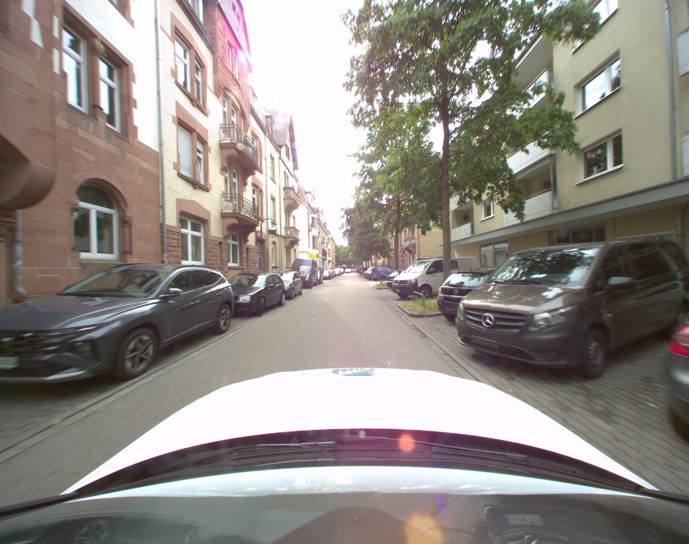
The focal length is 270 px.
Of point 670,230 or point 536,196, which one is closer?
point 670,230

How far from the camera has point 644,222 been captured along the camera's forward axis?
859 cm

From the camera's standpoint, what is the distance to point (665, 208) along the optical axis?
313 inches

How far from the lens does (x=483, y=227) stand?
1895cm

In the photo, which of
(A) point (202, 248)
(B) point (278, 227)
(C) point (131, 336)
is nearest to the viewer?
(C) point (131, 336)

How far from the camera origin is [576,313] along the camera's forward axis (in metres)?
3.41

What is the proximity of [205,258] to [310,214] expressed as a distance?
106ft

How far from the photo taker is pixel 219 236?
1336 centimetres

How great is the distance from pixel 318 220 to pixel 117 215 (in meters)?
44.2

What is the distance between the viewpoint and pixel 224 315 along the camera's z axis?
6705 millimetres

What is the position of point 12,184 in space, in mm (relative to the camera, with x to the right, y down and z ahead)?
(-5878, -1536, 4800)

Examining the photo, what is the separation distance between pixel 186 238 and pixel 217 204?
2913mm

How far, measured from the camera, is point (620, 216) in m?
9.36

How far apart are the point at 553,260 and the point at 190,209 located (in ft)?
41.2

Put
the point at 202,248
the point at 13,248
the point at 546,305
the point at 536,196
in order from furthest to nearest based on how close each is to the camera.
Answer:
the point at 536,196
the point at 202,248
the point at 13,248
the point at 546,305

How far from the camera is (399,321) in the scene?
7.78 m

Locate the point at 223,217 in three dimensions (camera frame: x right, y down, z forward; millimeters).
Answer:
(-6109, -2753, 13552)

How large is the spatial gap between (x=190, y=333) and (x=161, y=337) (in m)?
0.99

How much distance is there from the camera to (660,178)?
798 cm

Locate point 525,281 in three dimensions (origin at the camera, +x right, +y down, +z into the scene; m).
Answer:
(2.94, 0.16, 4.24)

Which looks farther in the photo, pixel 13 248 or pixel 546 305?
pixel 13 248

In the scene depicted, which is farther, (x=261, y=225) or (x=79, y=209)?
(x=261, y=225)

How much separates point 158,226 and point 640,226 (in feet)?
53.6
